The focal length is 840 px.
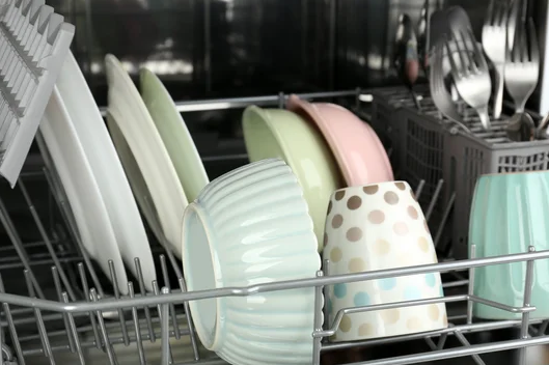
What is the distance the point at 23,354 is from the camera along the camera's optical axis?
0.64 m

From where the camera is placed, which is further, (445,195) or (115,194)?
(445,195)

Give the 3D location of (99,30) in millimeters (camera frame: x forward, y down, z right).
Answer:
(1042, -189, -218)

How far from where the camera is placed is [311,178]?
775 millimetres

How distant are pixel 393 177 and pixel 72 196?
0.35 meters

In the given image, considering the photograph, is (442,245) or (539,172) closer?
(539,172)

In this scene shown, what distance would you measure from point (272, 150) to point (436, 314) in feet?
0.90

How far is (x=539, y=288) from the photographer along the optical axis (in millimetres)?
662

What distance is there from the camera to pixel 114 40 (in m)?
1.05

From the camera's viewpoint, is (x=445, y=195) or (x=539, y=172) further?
(x=445, y=195)

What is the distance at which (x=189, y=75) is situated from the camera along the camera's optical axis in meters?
1.08

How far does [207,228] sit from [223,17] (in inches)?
22.3

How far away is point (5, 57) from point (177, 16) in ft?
1.45

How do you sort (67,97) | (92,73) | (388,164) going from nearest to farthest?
1. (67,97)
2. (388,164)
3. (92,73)

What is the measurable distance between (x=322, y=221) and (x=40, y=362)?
28cm

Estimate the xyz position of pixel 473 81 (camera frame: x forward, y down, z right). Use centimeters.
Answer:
(81, -10, 19)

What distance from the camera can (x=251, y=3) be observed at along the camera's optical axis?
42.3 inches

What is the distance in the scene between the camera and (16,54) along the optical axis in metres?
0.62

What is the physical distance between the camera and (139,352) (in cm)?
61

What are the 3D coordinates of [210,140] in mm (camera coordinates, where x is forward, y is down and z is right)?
(1077, -54, -83)

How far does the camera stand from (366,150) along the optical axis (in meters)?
0.79

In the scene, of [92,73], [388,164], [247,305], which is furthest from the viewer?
[92,73]

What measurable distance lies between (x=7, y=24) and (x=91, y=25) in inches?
13.8
